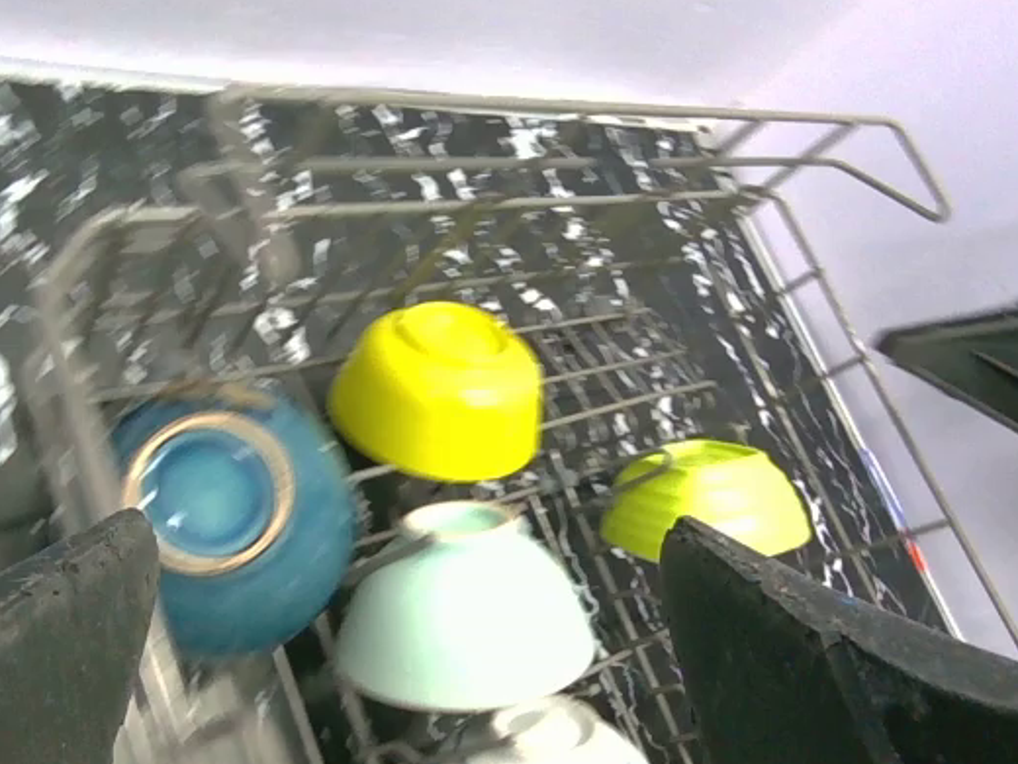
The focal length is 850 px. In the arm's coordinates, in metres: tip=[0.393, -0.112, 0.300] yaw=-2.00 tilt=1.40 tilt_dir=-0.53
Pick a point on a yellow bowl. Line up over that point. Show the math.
Yellow bowl: at (437, 392)
Where the gripper would land: (70, 736)
Gap right in the picture ≈ 0.115 m
Gap up in the picture ≈ 0.150 m
Picture right, in the arm's axes = (cos(yaw), sin(yaw)) = (cos(-2.00), sin(-2.00)) = (-0.416, -0.909)
Picture up, in the arm's axes = (-sin(yaw), cos(yaw)) = (0.909, -0.416)
Move = gap right · picture right + gap up · picture up = 0.115 · (-0.416, -0.909) + 0.150 · (0.909, -0.416) = (0.089, -0.167) m
Target = tip + move = (0.393, -0.112) + (0.089, -0.167) = (0.482, -0.279) m
Distance to move = √(0.089² + (-0.167)²) = 0.189 m
Lined up before moving (within 0.02 m)? 0.189 ≥ 0.02, so no
